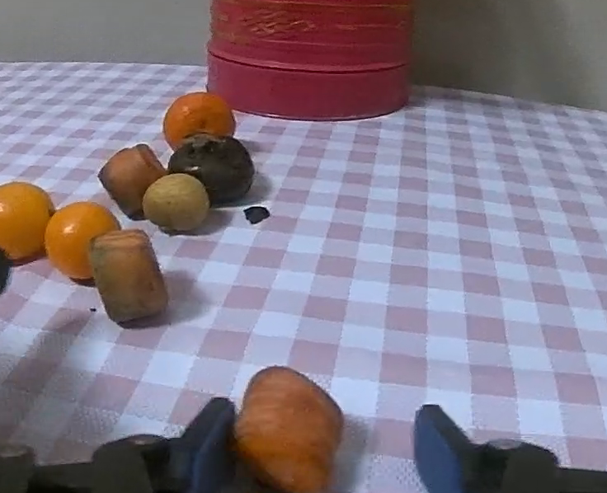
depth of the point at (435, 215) Depth: 294 millimetres.
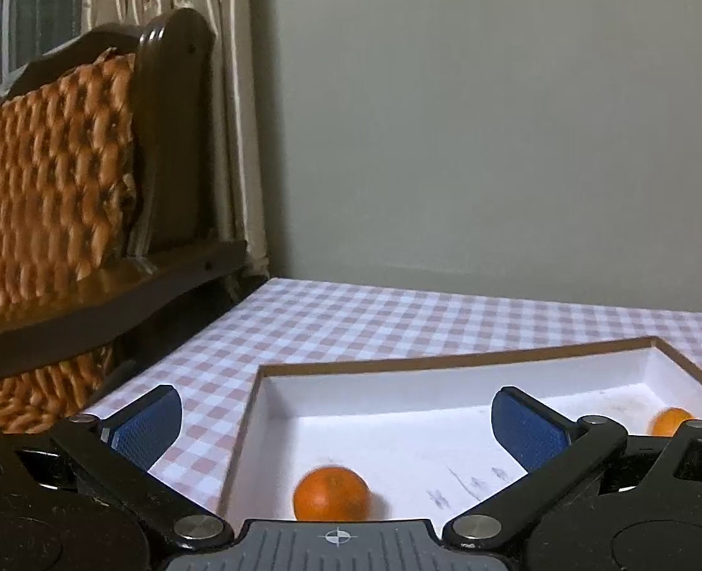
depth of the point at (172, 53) Depth: 532 millimetres.
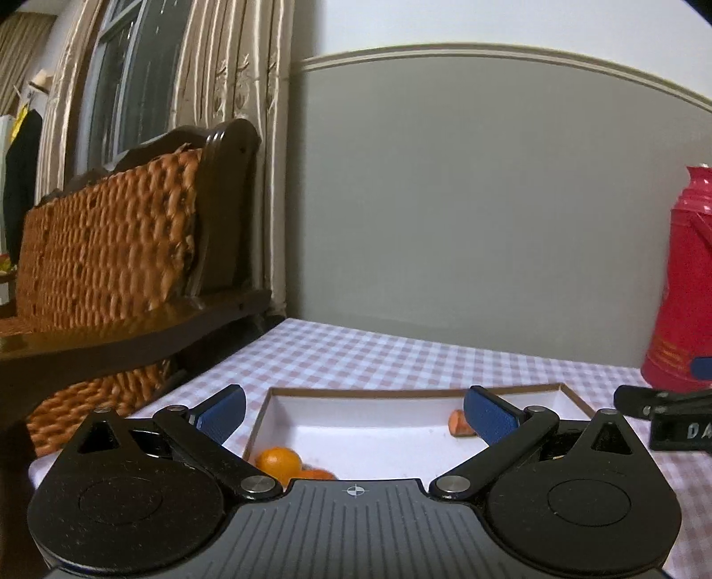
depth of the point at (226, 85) Depth: 554 millimetres.
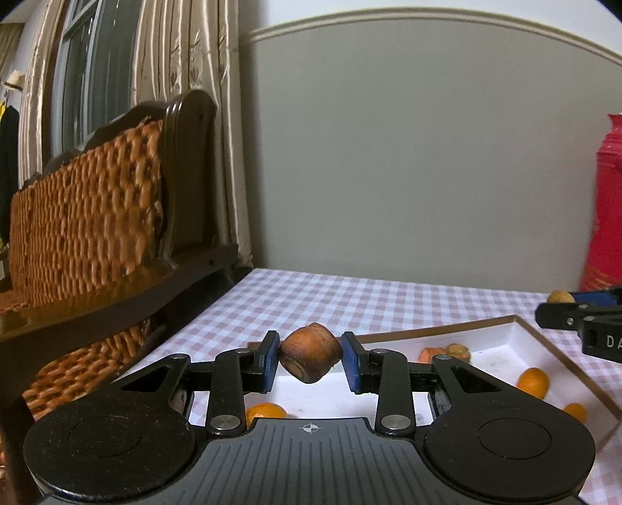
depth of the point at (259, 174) Depth: 612 millimetres.
